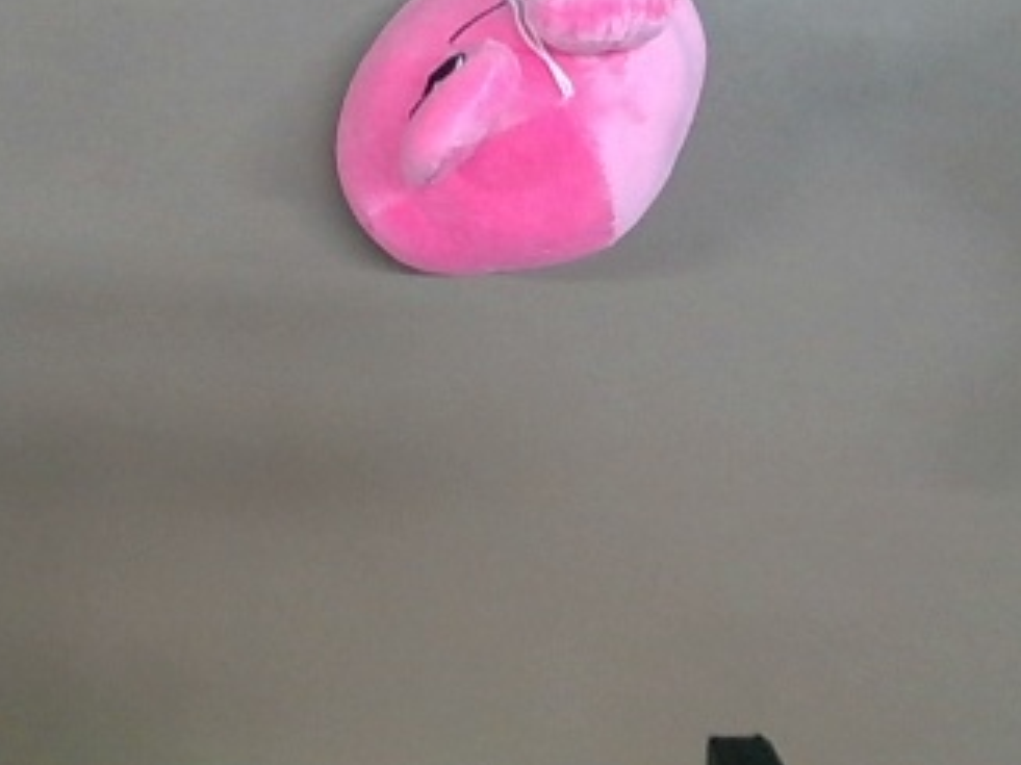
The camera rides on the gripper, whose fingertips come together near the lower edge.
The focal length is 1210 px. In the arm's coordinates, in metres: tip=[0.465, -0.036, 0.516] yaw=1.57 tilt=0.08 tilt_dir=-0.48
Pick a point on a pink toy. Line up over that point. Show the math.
Pink toy: pixel (519, 117)
Spot straight below the gripper: (435, 267)
Gap right in the image: about 0.039 m
Gap up in the image: about 0.076 m
Image right, in the arm's axes = (cos(yaw), sin(yaw)) = (cos(1.57), sin(1.57)) = (0.001, 1.000)
Image up, in the arm's axes = (-sin(yaw), cos(yaw)) = (-1.000, 0.001)
Move = gap right * image right + gap up * image up = 0.039 * (0.001, 1.000) + 0.076 * (-1.000, 0.001) = (-0.076, 0.039) m
New position = tip + move = (0.465, -0.036) + (-0.076, 0.039) = (0.389, 0.003) m
Length of the move = sqrt((-0.076)^2 + 0.039^2) = 0.085 m
Lined up before moving (within 0.02 m)? 0.085 >= 0.02, so no
